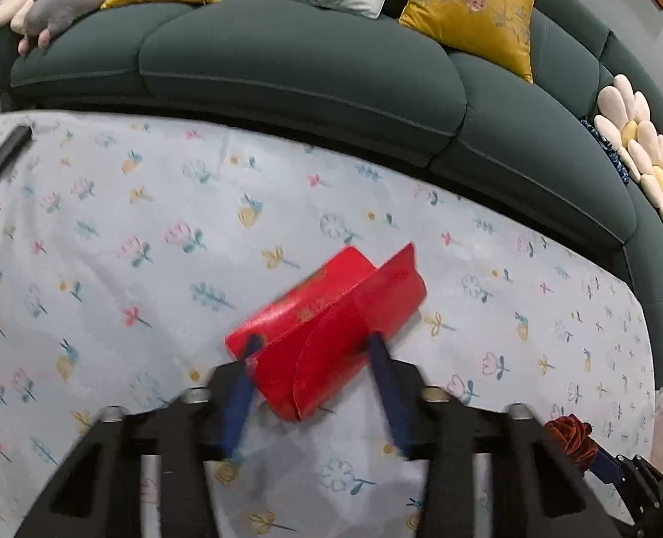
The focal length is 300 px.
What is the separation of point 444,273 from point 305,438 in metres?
0.125

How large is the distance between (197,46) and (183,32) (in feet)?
0.228

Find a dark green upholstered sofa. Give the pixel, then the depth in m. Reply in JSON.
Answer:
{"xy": [293, 70], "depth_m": 0.446}

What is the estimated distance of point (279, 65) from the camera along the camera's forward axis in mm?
441

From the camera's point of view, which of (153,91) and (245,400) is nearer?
(245,400)

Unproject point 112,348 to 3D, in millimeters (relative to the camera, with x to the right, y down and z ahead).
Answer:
(-105, 40, 111)

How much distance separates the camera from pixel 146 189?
153 mm

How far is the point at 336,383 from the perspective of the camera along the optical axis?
11.6cm

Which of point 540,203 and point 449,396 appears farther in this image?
point 540,203

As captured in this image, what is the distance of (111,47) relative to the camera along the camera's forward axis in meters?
0.386

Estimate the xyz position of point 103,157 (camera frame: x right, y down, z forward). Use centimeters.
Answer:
(-16.6, -8.1, 15.7)

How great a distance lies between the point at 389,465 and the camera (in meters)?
0.118

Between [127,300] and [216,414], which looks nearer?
[216,414]

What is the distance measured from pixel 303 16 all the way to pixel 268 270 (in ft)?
2.100

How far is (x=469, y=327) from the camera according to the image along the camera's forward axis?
16.3 centimetres

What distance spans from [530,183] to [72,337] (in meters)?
0.743

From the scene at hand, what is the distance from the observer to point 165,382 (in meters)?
0.112

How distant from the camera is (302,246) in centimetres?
16.2
